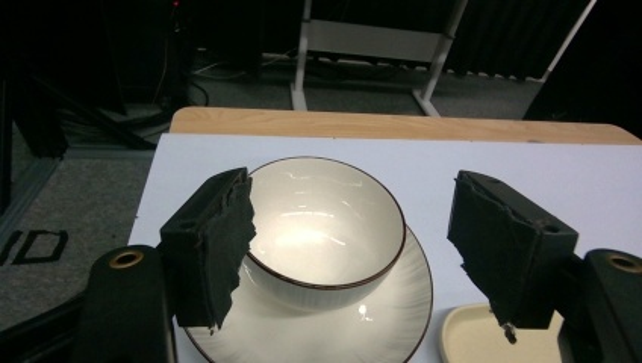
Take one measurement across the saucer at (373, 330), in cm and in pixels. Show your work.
Real size ≈ 15.6 cm
Opposite edges: (197, 348), (432, 288)
Apparent size = sqrt((432 - 197)^2 + (348 - 288)^2) = 243 px
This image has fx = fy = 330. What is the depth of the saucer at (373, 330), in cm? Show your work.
Distance = focal length * real size / apparent size = 330 * 15.6 / 243 = 21.2 cm
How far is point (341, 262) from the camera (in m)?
0.263
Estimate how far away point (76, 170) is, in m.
1.122
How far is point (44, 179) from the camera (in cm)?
106.6
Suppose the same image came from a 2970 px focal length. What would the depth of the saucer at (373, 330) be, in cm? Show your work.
Distance = focal length * real size / apparent size = 2970 * 15.6 / 243 = 190.7 cm
